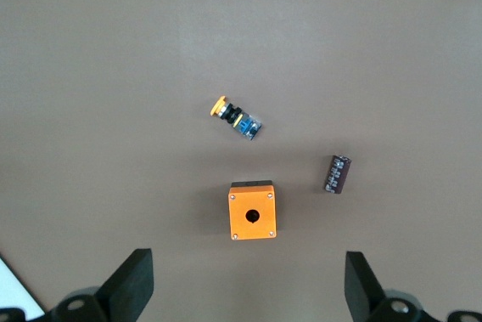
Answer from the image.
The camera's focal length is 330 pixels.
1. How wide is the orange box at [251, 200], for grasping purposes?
2.8 in
